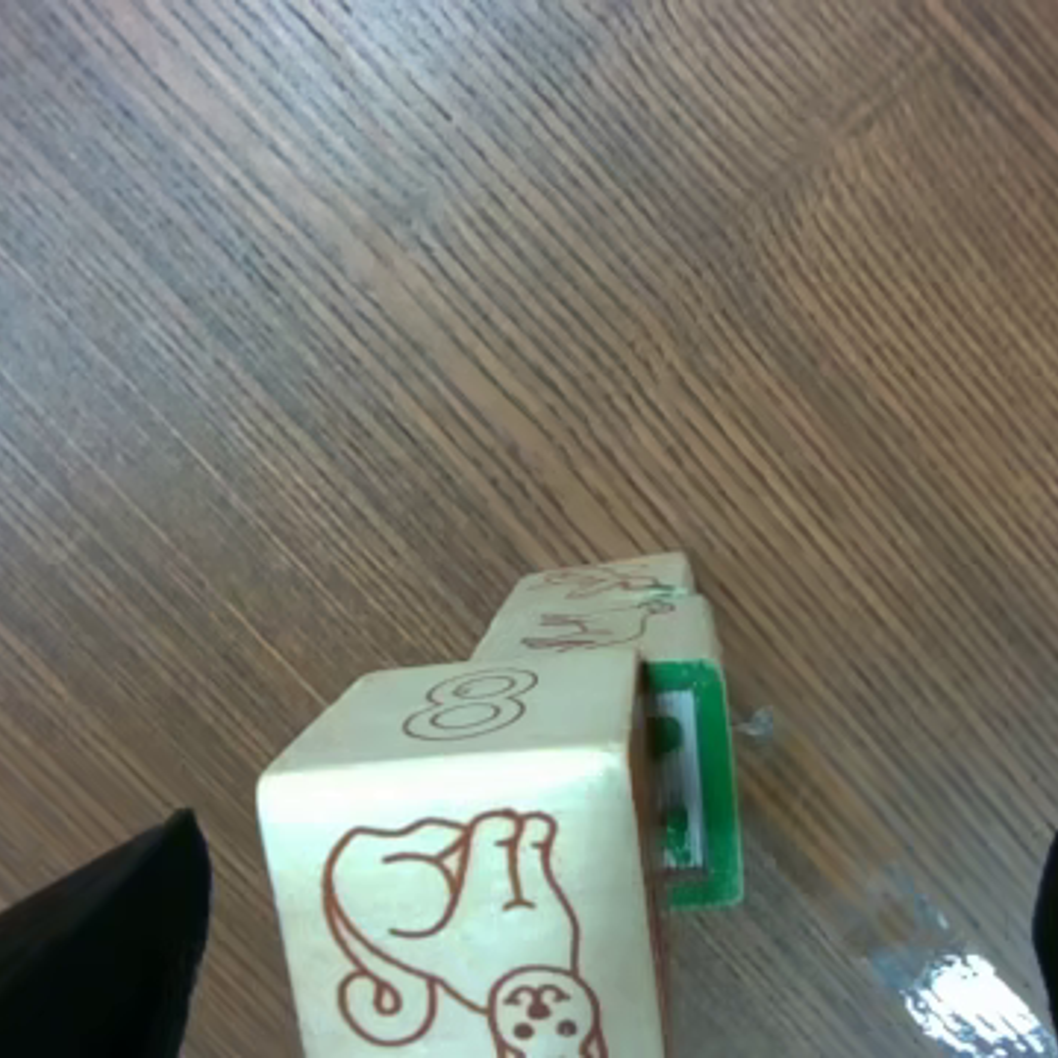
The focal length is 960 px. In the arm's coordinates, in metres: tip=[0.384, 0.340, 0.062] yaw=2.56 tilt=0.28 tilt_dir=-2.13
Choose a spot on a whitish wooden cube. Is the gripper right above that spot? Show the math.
Whitish wooden cube: pixel (451, 797)
Going straight down, the gripper lands at: (621, 875)
Error right in the picture ≈ -0.013 m
Error up in the picture ≈ 0.016 m
Picture right, in the arm's axes = (cos(yaw), sin(yaw)) = (cos(2.56), sin(2.56)) = (-0.836, 0.549)
Picture up, in the arm's axes = (-sin(yaw), cos(yaw)) = (-0.549, -0.836)
Move = error right × picture right + error up × picture up = -0.013 × (-0.836, 0.549) + 0.016 × (-0.549, -0.836) = (0.002, -0.021) m
Target = tip + move = (0.384, 0.340) + (0.002, -0.021) = (0.386, 0.319) m
Length of the move = √(0.002² + (-0.021)²) = 0.021 m
Lined up (within 0.02 m)? 0.021 ≥ 0.02, so no
